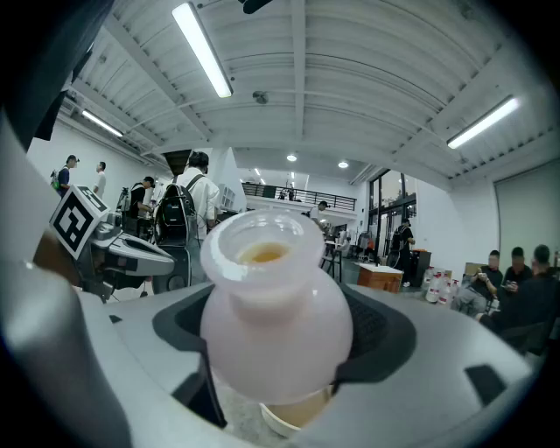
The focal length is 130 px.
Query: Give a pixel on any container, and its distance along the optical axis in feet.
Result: (276,298), 0.2 ft
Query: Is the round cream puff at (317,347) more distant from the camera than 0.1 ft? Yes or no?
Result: not in this picture
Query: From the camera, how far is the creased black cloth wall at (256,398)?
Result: no creased black cloth wall in this image
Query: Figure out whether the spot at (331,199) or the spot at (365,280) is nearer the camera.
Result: the spot at (365,280)
